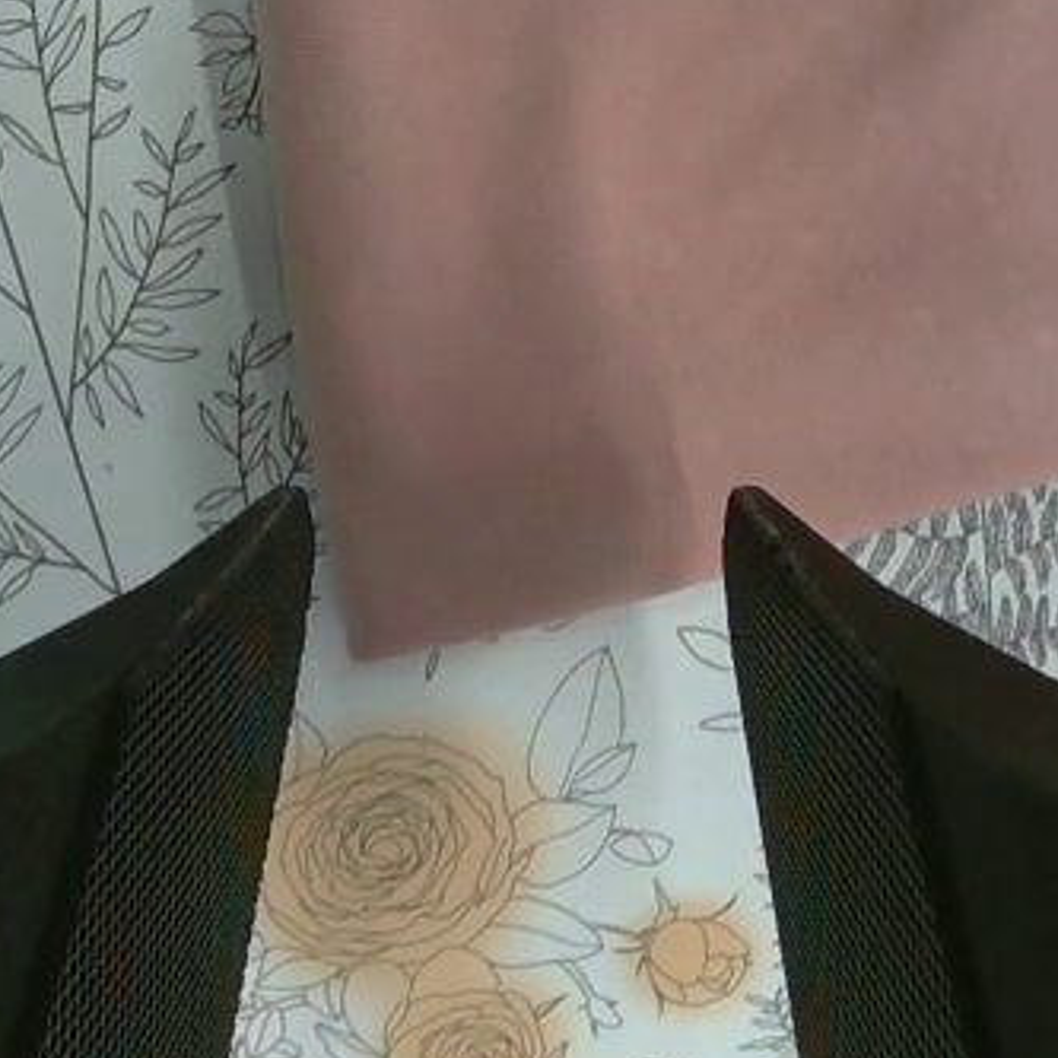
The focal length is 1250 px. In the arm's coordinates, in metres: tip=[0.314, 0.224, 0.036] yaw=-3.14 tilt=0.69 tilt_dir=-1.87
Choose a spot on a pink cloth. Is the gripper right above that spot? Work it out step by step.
Pink cloth: at (888, 52)
Going straight down, the gripper lands at: (481, 467)
Error right in the image ≈ 0.054 m
Error up in the image ≈ 0.055 m
Image right, in the arm's axes = (cos(yaw), sin(yaw)) = (cos(-3.14), sin(-3.14)) = (-1.000, -0.002)
Image up, in the arm's axes = (-sin(yaw), cos(yaw)) = (0.002, -1.000)
Move = error right × image right + error up × image up = 0.054 × (-1.000, -0.002) + 0.055 × (0.002, -1.000) = (-0.054, -0.055) m
New position = tip + move = (0.314, 0.224) + (-0.054, -0.055) = (0.260, 0.169) m
Distance to move = √((-0.054)² + (-0.055)²) = 0.077 m
Lined up (within 0.02 m)? 0.077 ≥ 0.02, so no
